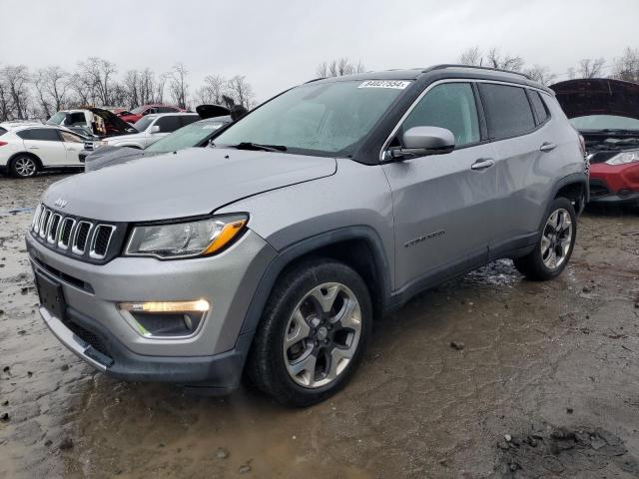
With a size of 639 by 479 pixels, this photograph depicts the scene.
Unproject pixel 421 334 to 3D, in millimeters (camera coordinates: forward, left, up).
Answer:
(3506, -722, -673)

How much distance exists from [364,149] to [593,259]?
12.1 ft

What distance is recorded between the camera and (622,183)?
6.82 meters

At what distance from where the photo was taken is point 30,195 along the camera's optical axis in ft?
35.2

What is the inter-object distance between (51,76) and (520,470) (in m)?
86.3

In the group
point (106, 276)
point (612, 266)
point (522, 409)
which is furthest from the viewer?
point (612, 266)

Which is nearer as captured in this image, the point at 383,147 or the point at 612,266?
the point at 383,147

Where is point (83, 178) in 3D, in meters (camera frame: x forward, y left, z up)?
(2.69, 1.28, 0.33)

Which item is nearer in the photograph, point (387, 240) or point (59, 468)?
point (59, 468)

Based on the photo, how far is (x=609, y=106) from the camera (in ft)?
25.5

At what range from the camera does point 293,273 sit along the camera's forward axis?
2.39 meters

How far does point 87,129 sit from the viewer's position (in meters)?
17.3

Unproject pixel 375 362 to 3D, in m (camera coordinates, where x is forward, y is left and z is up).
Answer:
(3.12, -0.35, -0.77)

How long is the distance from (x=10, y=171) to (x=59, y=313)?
1308 cm

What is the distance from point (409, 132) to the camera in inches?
108

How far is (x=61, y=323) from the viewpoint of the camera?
2.51 meters

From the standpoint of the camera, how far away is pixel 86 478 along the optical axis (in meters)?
2.18

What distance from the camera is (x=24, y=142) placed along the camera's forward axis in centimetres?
1330

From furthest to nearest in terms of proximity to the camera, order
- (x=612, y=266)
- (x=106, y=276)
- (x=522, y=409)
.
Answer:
1. (x=612, y=266)
2. (x=522, y=409)
3. (x=106, y=276)

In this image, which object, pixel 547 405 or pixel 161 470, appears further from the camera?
pixel 547 405

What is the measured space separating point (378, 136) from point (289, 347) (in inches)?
50.6

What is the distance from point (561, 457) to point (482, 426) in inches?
14.5

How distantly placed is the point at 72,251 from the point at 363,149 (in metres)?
1.57
